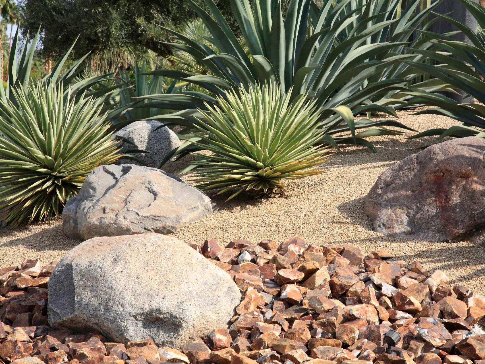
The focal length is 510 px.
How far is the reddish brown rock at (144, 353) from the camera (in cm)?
237.7
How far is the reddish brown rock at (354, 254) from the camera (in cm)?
318.0
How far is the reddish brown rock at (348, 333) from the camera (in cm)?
246.1
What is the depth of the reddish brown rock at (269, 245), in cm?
340.0
